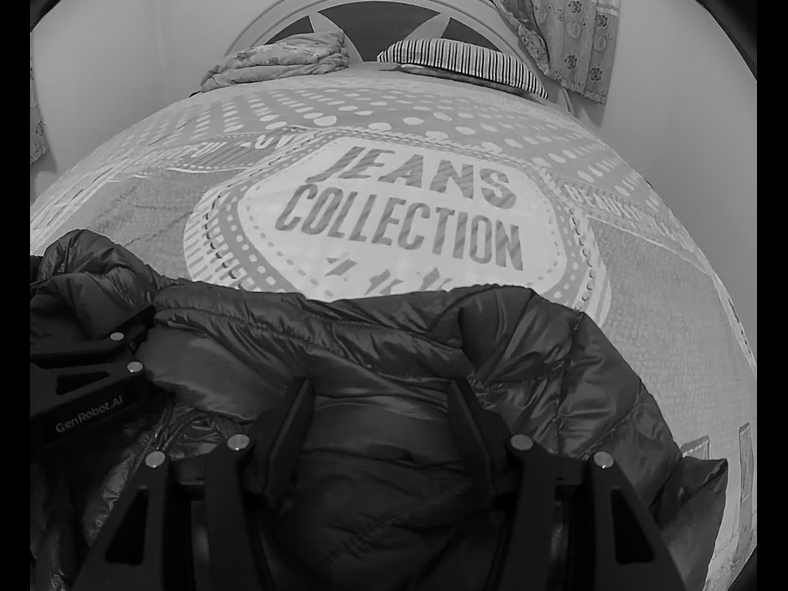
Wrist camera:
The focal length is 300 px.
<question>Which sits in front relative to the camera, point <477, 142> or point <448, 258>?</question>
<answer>point <448, 258></answer>
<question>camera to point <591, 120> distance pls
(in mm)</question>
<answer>1096</answer>
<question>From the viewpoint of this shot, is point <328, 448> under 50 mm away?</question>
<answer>no</answer>
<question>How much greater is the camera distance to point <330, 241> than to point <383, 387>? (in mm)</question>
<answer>73</answer>
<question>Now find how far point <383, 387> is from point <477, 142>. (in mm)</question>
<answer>346</answer>
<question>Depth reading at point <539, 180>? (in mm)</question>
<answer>283</answer>
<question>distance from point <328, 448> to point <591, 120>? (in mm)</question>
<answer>1759</answer>
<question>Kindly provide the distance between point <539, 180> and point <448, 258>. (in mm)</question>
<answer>196</answer>
